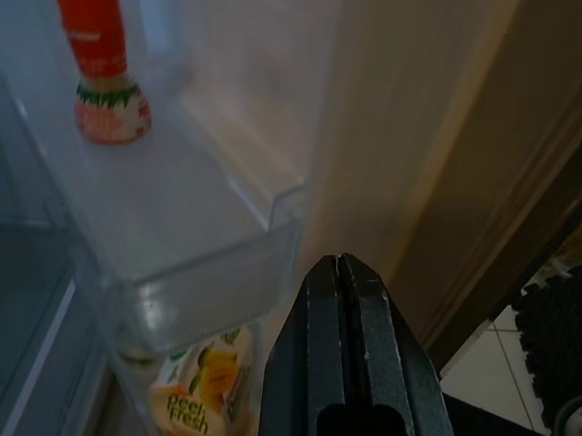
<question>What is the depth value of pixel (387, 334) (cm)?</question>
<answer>7.4</answer>
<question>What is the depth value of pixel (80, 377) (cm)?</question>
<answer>71.6</answer>
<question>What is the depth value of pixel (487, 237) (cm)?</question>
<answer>13.3</answer>
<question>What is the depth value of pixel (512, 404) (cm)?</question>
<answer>85.5</answer>
